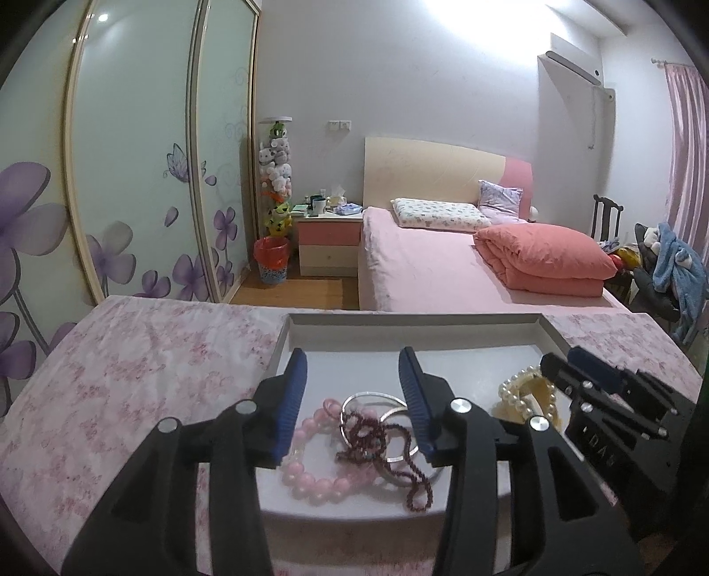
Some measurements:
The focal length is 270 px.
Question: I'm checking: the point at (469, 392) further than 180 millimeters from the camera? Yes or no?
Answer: Yes.

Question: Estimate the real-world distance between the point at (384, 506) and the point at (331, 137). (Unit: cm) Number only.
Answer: 214.8

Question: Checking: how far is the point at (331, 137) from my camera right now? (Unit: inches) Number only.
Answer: 72.4

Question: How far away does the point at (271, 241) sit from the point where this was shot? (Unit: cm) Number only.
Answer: 190.8

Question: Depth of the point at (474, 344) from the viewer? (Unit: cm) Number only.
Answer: 29.7

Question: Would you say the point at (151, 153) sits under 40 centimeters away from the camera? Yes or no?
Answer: No.

